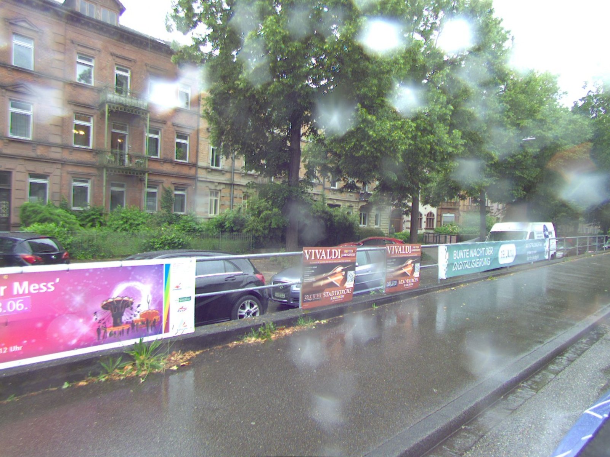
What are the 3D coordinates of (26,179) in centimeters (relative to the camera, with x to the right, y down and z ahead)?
(-1517, -255, 2014)

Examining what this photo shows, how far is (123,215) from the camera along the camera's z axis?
2136cm

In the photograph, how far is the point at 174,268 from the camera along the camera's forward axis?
13.1 ft

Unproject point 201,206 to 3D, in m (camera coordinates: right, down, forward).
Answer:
(-7.63, -1.55, 27.59)

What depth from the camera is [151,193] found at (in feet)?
84.6

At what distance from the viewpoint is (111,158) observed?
2243 cm

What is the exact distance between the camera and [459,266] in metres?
8.65

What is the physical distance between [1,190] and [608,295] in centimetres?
2525

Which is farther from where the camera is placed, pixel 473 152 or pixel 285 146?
pixel 473 152

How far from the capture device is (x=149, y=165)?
81.5 ft

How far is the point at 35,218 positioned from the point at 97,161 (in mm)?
7780

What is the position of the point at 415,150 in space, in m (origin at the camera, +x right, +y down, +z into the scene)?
(4.01, -2.74, 13.91)

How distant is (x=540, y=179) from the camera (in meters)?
34.8

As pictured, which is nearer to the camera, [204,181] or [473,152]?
[473,152]

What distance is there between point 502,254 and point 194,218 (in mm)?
21513

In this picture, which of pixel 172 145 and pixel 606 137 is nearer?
pixel 172 145

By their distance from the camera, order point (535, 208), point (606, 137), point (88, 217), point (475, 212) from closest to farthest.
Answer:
point (88, 217), point (606, 137), point (535, 208), point (475, 212)

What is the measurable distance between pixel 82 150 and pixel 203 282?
20.3 metres

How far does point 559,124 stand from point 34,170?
34116mm

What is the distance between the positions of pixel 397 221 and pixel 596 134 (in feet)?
66.8

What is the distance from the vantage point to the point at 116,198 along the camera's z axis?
24304 mm

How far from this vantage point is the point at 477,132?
20962 millimetres

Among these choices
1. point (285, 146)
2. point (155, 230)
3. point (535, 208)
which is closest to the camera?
point (285, 146)
